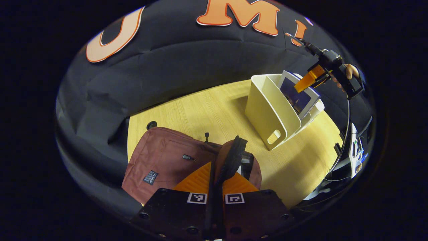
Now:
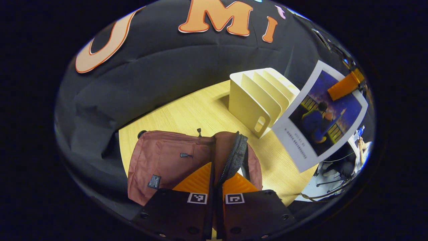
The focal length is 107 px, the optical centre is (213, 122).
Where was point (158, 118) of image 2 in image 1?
[170, 110]
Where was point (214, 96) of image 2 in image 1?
[231, 95]
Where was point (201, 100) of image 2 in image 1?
[218, 98]
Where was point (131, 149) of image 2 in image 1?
[137, 139]
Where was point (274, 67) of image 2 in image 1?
[300, 73]
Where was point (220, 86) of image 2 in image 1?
[240, 85]
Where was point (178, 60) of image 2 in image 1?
[196, 53]
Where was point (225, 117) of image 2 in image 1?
[239, 121]
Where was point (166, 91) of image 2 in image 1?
[181, 85]
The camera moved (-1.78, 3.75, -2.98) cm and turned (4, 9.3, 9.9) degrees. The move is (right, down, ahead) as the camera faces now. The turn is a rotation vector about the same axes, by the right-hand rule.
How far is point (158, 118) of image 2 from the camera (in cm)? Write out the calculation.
Match in image 1: (170, 110)
Lens distortion: too large to triangulate
Estimated depth ≈ 48.3 cm
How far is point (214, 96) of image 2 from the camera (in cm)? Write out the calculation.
Match in image 1: (231, 95)
Lens distortion: small
With the camera's turn undone = (231, 95) rotated by (-4, -9.3, -9.9) degrees = (209, 102)
Disparity in y = 102 - 96 = 6 px, too small to triangulate
Estimated depth ≈ 58.4 cm
